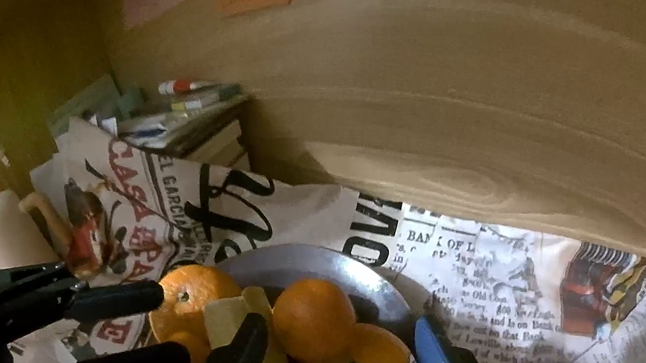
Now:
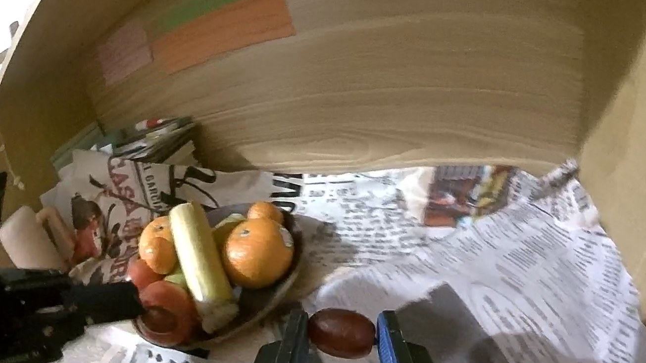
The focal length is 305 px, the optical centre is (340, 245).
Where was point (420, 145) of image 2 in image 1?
[575, 211]
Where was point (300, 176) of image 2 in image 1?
[399, 206]
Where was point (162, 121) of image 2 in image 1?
[196, 87]
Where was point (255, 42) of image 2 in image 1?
out of view
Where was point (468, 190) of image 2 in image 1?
[605, 279]
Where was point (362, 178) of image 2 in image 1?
[489, 233]
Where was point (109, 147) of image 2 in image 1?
[113, 122]
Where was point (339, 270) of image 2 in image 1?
out of view
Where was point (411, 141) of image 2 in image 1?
[567, 203]
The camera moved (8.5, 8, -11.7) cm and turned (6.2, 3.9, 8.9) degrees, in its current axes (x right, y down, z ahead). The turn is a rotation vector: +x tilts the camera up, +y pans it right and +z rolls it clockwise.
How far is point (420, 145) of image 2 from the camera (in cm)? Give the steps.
Match in image 1: (575, 211)
Lens distortion: too large to triangulate
Depth ≈ 33.0 cm
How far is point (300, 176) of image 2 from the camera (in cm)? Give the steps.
Match in image 1: (399, 206)
Lens distortion: small
Corrected for the turn = (399, 206) rotated by (-6.2, -3.9, -8.9) degrees = (373, 232)
Shift in x = 373 - 300 = 73 px
Pixels from centre = 373 - 340 = 33 px
Depth = (focal length * move right - pixels from centre * move ahead) / shift = (305 * 8.5 - 33 * (-11.7)) / 73 = (2592.5 - (-386.1)) / 73 = 2978.6 / 73 = 40.8 cm
